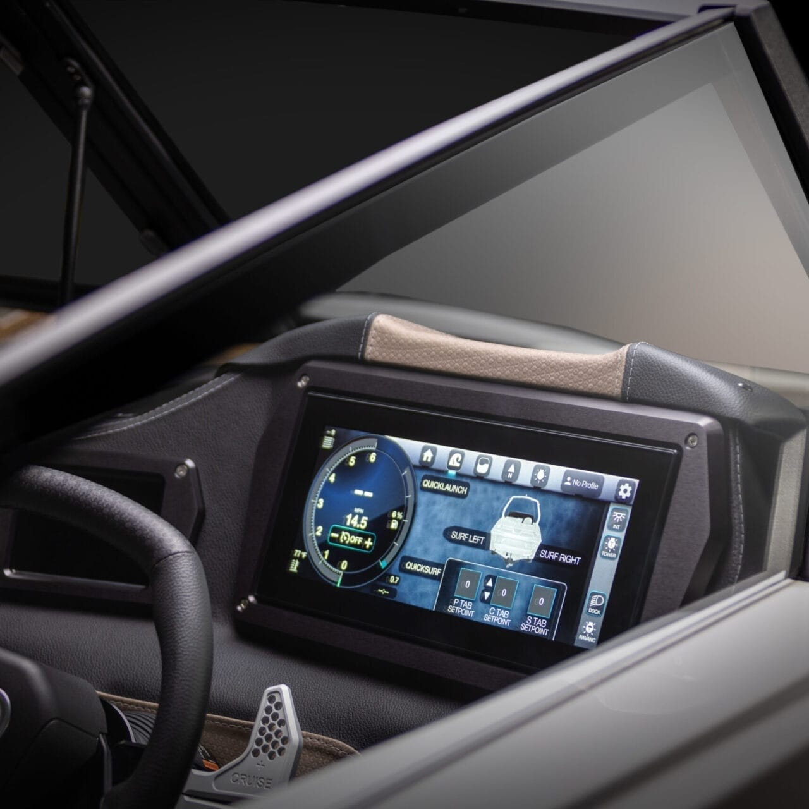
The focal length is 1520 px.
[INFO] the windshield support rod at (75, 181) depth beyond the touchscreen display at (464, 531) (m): 0.4
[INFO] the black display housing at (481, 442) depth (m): 1.2
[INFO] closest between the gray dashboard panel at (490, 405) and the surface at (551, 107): surface at (551, 107)
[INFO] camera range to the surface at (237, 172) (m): 1.8
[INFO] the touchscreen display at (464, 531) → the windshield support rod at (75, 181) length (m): 0.6
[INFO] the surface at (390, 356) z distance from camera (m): 1.3
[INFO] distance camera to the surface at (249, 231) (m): 0.7
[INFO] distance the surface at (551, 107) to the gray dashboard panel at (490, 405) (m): 0.5
